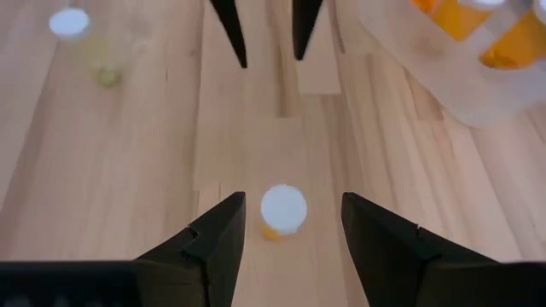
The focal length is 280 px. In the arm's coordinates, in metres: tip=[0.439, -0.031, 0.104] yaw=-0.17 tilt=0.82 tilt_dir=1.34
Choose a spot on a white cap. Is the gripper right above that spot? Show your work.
White cap: pixel (283, 200)
Where the gripper would land: (285, 227)
Offset right in the picture ≈ -0.002 m
Offset up in the picture ≈ 0.015 m
Picture right, in the arm's axes = (cos(yaw), sin(yaw)) = (cos(-0.17), sin(-0.17)) = (0.986, -0.169)
Picture up, in the arm's axes = (-sin(yaw), cos(yaw)) = (0.169, 0.986)
Move = offset right × picture right + offset up × picture up = -0.002 × (0.986, -0.169) + 0.015 × (0.169, 0.986) = (0.001, 0.015) m
Target = tip + move = (0.439, -0.031) + (0.001, 0.015) = (0.440, -0.016) m
Length of the move = √(0.001² + 0.015²) = 0.015 m
Lined up (within 0.02 m)? 0.015 < 0.02, so yes
